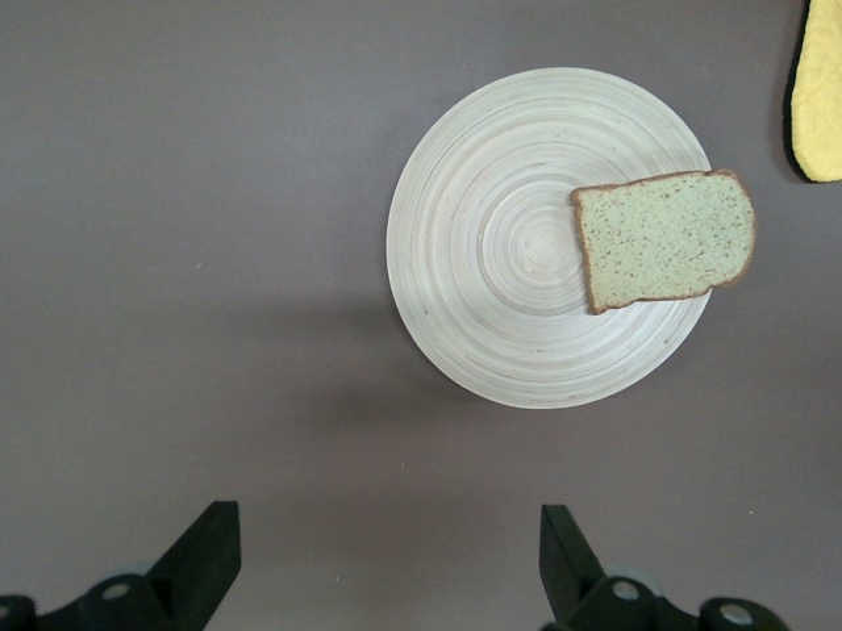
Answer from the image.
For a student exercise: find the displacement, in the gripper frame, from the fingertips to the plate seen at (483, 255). right by 6.4 centimeters, up by 9.5 centimeters and forward by 32.0 centimeters
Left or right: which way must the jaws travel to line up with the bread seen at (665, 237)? right
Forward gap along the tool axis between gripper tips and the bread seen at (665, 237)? 29.0 centimeters
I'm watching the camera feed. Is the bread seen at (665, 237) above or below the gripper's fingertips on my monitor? above
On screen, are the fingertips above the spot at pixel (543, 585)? yes
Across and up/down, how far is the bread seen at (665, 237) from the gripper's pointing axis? right by 21.9 centimeters and up by 11.1 centimeters
